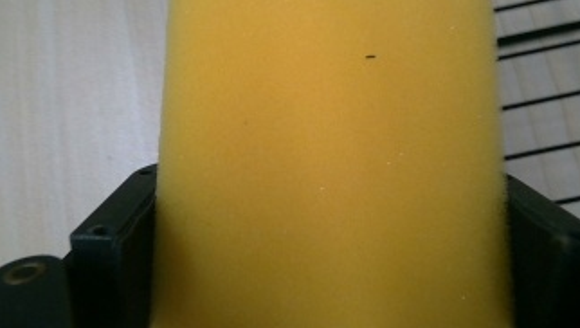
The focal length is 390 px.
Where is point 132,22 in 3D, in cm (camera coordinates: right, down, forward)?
(-7.6, -6.9, 18.5)

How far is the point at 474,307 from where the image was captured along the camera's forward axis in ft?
0.241

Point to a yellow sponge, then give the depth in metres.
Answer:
[330, 155], 0.074 metres

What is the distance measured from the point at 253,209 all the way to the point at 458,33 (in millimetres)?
54

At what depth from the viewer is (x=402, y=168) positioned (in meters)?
0.075

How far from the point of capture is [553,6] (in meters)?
0.176

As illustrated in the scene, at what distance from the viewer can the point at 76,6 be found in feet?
0.617

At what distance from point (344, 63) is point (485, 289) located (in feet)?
0.164

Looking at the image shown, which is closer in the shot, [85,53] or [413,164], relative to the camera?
[413,164]

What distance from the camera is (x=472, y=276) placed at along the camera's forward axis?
74 mm

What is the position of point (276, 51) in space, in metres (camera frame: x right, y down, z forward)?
(-0.003, -0.022, 0.076)

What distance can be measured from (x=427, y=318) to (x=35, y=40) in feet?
0.685

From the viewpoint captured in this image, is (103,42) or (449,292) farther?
(103,42)

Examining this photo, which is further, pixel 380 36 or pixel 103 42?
pixel 103 42

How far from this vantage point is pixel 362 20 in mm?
77

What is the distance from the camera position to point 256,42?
0.076 m

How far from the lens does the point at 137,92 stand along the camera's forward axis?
179 mm

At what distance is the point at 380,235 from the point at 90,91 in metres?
0.162
